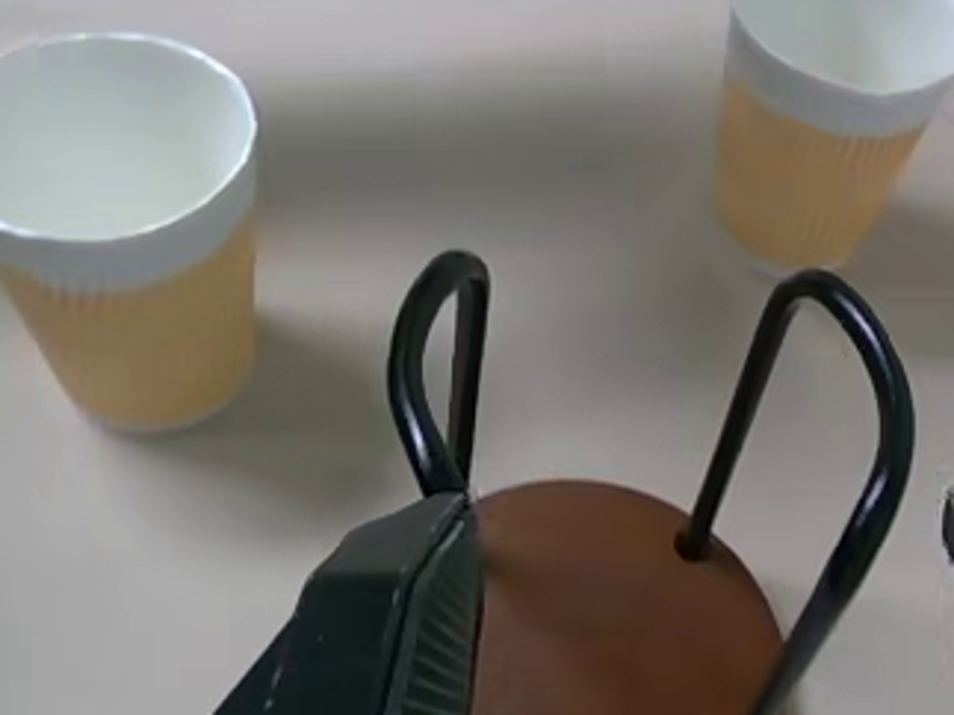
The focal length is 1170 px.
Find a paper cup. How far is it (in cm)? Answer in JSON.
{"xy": [90, 155], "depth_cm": 29.9}
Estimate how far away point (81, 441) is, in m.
0.32
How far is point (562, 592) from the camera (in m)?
0.30
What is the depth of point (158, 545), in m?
0.31
